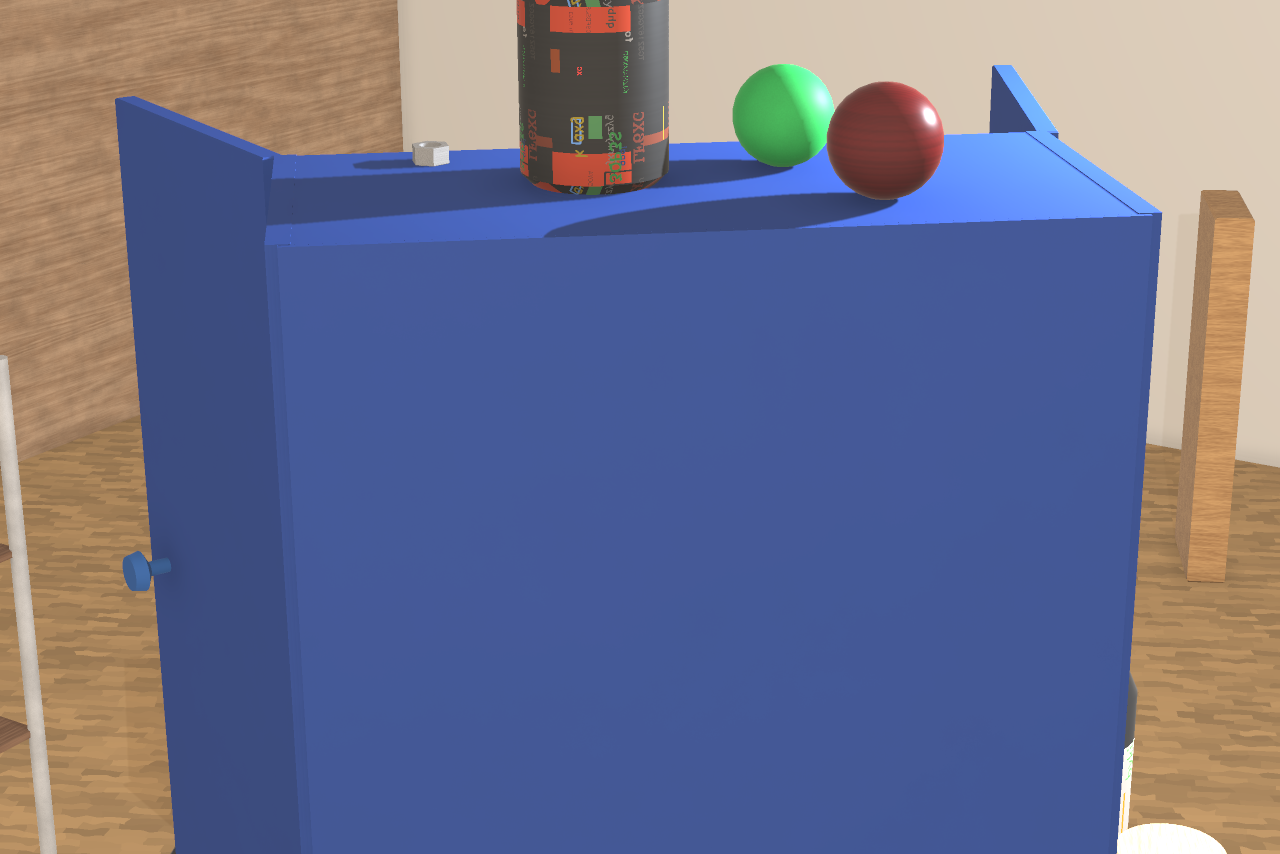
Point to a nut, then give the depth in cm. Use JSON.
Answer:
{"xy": [430, 153], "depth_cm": 129.0}

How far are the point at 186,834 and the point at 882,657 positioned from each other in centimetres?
62.8

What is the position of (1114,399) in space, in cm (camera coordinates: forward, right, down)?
(120.8, 24.9, -1.4)

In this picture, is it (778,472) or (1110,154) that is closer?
(778,472)

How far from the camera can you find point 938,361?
1188 mm

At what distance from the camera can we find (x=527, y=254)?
3.747 feet

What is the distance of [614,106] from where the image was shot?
1.21 meters

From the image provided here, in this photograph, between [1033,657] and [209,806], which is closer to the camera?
[1033,657]

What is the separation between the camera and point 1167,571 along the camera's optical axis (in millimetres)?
4391

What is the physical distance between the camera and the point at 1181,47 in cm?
478.4

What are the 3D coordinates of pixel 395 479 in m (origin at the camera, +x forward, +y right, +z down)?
(1.172, -0.124, 0.027)

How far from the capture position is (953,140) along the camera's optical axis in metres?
1.35

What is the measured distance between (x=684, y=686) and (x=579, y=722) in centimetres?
5.9

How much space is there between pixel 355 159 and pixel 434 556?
10.12 inches

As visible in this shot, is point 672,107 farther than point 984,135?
Yes

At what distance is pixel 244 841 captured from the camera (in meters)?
1.55

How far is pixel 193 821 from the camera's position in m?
1.62

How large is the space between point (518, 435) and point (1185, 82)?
153.10 inches
